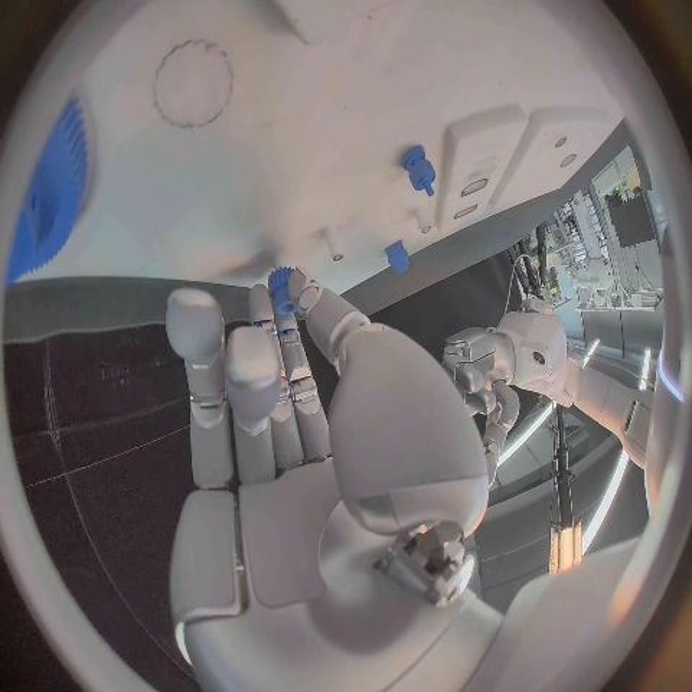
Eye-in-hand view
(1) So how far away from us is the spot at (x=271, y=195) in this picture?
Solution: About 8.0 cm.
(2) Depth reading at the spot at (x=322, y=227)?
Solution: Around 12.3 cm.
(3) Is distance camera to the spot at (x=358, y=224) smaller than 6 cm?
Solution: no
